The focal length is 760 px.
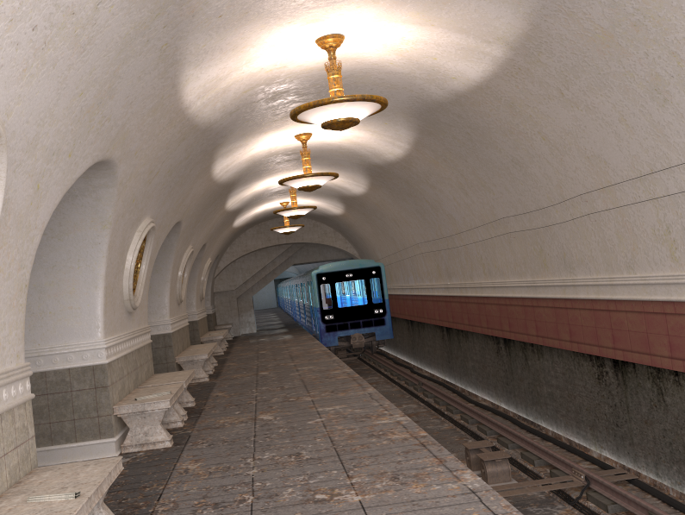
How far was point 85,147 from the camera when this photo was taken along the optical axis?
5805mm

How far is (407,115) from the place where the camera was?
1067 centimetres

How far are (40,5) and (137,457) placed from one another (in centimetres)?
521

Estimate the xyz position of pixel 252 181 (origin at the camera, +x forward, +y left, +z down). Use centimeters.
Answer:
(1603, 189, -160)

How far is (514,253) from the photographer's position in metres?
11.5

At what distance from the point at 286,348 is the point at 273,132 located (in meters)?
9.02

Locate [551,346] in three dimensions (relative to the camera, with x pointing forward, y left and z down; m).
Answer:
(10.71, -2.86, 1.22)

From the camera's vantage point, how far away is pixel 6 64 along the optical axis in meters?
3.86

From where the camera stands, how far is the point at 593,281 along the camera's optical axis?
9070 millimetres

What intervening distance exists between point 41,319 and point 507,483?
18.9ft

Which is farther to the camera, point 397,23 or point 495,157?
point 495,157

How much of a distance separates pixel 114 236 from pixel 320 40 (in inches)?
118

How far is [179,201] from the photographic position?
37.4 feet

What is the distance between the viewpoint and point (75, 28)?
437 centimetres

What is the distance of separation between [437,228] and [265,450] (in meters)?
8.59

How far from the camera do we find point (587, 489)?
27.9 feet

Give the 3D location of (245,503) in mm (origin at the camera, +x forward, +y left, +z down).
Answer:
(5659, 720, 1808)

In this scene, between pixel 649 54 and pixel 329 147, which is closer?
pixel 649 54

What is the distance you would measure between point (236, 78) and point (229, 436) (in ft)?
12.7

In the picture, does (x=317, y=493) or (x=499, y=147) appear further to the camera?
(x=499, y=147)

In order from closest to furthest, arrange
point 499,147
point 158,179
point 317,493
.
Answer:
point 317,493 → point 158,179 → point 499,147

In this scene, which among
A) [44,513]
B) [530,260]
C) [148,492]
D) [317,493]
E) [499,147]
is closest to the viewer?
[44,513]

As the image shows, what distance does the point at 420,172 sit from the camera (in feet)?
43.9
